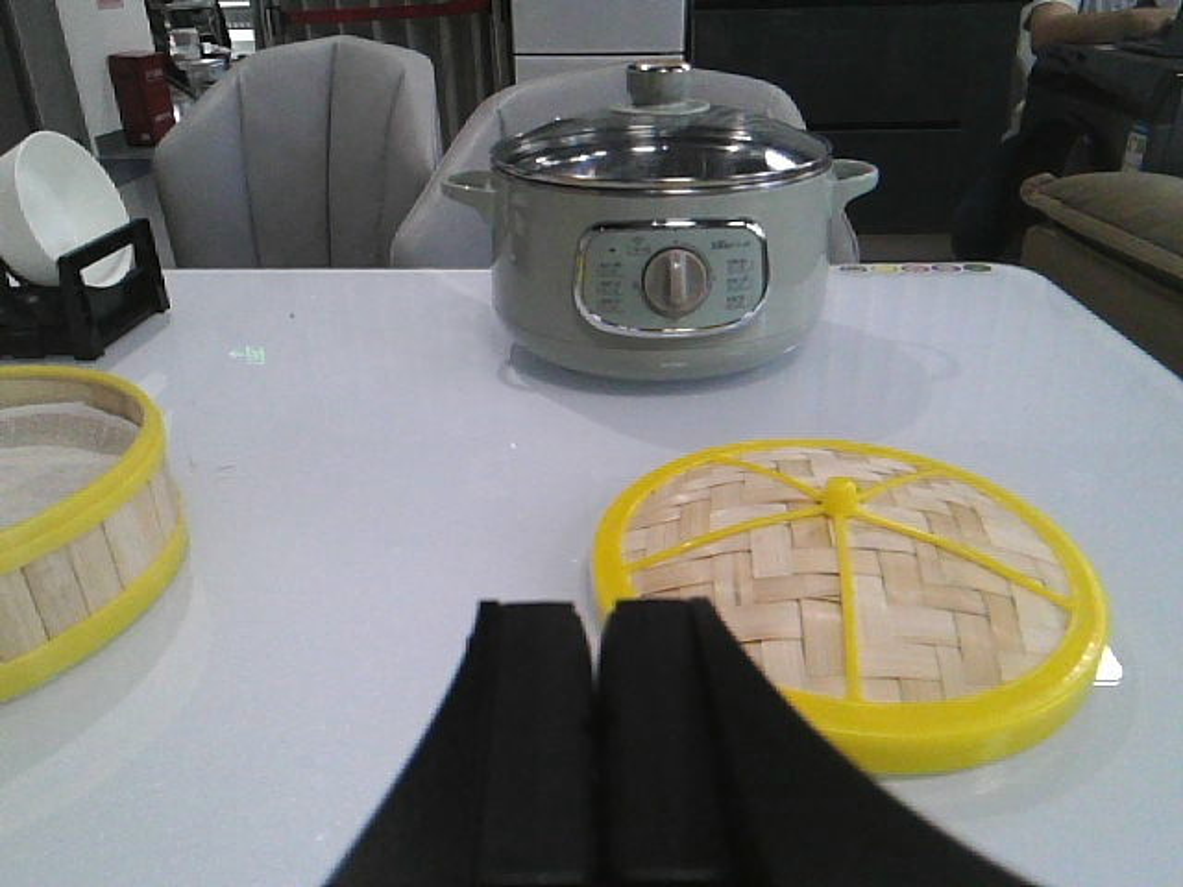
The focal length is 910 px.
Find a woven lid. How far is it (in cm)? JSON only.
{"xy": [917, 608], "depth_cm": 35.6}
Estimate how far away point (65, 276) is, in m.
0.66
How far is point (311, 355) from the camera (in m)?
0.69
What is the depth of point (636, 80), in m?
0.62
